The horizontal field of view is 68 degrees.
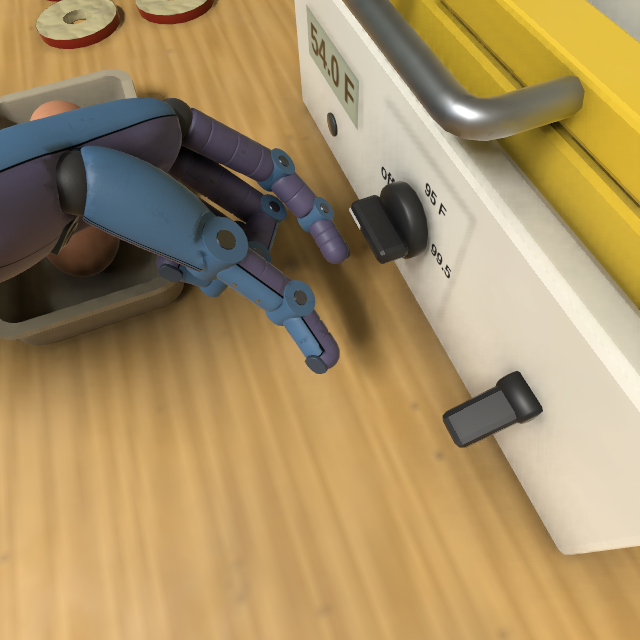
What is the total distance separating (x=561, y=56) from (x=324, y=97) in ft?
0.63

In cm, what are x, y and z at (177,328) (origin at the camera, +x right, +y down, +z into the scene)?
(-8.2, 0.5, 27.3)

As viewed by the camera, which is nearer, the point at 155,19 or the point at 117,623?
the point at 117,623

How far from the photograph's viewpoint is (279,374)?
0.26 m

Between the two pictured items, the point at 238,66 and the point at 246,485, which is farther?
the point at 238,66

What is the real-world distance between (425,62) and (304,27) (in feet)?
0.63

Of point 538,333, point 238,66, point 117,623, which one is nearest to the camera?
point 538,333

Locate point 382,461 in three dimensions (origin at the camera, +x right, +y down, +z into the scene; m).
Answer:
(0.031, 0.069, 0.231)

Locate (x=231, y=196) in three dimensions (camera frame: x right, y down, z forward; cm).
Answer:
(-4.4, -6.1, 23.3)

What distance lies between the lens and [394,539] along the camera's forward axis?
0.21 meters

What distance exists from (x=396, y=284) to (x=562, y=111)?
5.91 inches

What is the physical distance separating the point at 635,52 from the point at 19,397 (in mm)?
306

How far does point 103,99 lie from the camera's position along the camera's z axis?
0.36 metres

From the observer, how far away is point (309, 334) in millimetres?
208

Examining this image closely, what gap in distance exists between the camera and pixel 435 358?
0.26 metres

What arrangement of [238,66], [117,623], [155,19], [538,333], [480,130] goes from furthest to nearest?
[155,19] > [238,66] > [117,623] > [538,333] > [480,130]

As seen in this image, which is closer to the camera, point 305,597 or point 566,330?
point 566,330

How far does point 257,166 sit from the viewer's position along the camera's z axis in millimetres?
230

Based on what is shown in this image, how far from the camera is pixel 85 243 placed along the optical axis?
0.26 m

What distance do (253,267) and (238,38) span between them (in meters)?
0.32

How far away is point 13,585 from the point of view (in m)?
0.21

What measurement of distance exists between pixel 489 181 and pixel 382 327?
114 mm

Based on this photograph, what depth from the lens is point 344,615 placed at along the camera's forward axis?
0.20 meters
